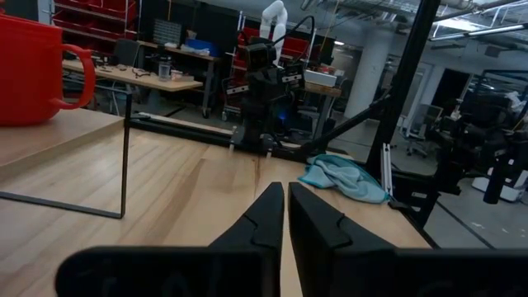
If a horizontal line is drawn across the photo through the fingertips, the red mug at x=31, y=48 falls above it.
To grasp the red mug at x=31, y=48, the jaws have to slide left.
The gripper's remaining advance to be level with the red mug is 14 cm.
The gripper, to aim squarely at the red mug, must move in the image up.
